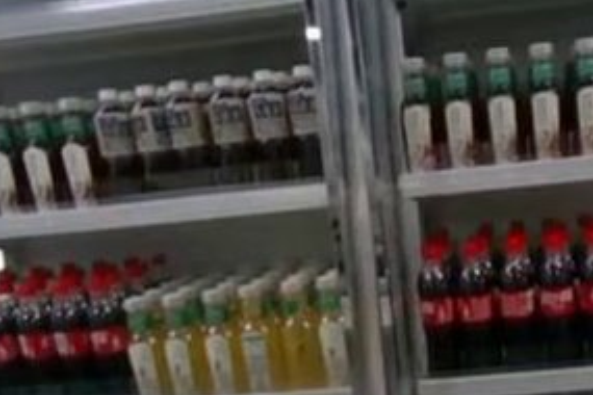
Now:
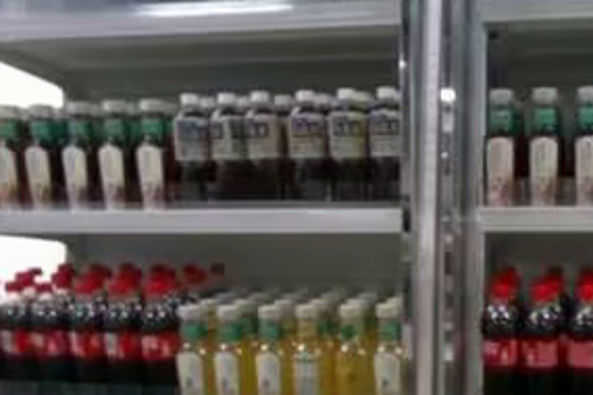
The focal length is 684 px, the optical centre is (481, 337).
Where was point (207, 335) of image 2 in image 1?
[155, 325]
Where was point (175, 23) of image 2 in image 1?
[83, 19]
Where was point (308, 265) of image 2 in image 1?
[249, 246]
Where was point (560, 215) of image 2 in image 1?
[481, 174]
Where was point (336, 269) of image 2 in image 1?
[272, 248]
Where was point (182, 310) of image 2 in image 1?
[127, 303]
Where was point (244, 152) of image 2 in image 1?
[169, 143]
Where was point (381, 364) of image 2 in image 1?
[327, 334]
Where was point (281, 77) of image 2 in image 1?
[197, 65]
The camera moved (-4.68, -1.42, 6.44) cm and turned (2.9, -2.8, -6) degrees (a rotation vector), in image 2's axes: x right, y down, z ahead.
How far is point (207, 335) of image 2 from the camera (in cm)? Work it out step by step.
Same point in image 1: (155, 325)
Lens distortion: small
Without the rotation = (155, 325) rotated by (-2.9, 2.8, 6) degrees = (196, 328)
Disparity in x = 196 - 207 = -11 px
Pixels from centre = 196 - 481 = -285 px
Depth = (focal length · move right - pixels from centre · move ahead) / disparity = (684 · (-4.68) - (-285) · 6.44) / (-11) = (-3201.12 - (-1835.4)) / (-11) = -1365.72 / (-11) = 124.2 cm
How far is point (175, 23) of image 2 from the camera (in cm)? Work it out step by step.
Same point in image 1: (83, 19)
Lens distortion: small
Without the rotation = (83, 19) rotated by (-2.9, 2.8, 6) degrees = (166, 32)
Disparity in x = 166 - 175 = -9 px, too small to triangulate
Depth by eye ≈ 115.2 cm
